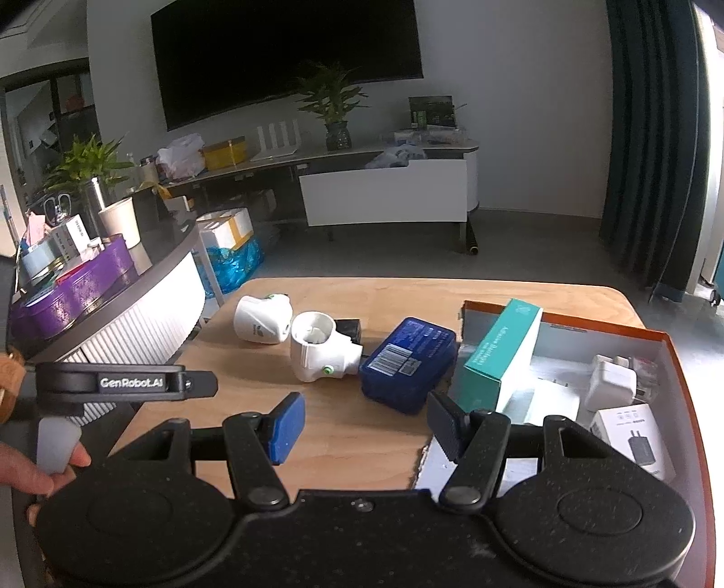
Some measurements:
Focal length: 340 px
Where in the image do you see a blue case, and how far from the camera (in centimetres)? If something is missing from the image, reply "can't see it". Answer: [407, 364], 28.0 centimetres
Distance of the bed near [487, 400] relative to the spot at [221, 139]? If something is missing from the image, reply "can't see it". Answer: can't see it
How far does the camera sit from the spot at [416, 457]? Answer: Approximately 23.9 centimetres
